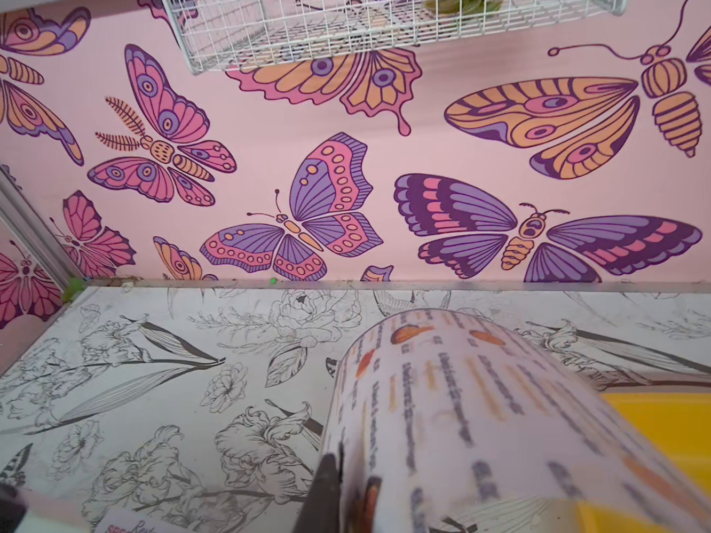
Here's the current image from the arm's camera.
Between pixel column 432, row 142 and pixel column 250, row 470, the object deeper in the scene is pixel column 432, row 142.
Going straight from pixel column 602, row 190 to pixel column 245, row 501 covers 51.0 cm.
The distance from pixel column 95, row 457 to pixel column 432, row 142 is 51.6 cm.
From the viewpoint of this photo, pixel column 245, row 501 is 35.1 cm away.
